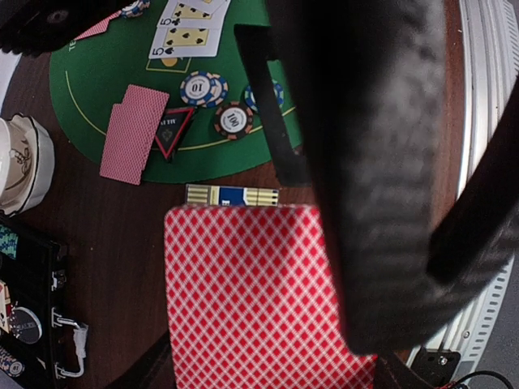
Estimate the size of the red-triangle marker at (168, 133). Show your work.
Actual size: about 5.2 cm
Endpoints: (159, 151), (182, 107)
Size in pixels = sqrt((182 - 159)^2 + (151 - 107)^2) = 50 px
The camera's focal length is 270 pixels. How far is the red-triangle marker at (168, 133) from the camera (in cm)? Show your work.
Distance from the camera = focal length * actual size / size in pixels = 270 * 5.2 / 50 = 28.1 cm
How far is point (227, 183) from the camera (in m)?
0.280
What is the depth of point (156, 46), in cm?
28.2
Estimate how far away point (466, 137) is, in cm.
26.7
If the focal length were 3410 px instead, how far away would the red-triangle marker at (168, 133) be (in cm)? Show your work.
Distance from the camera = focal length * actual size / size in pixels = 3410 * 5.2 / 50 = 354.6 cm
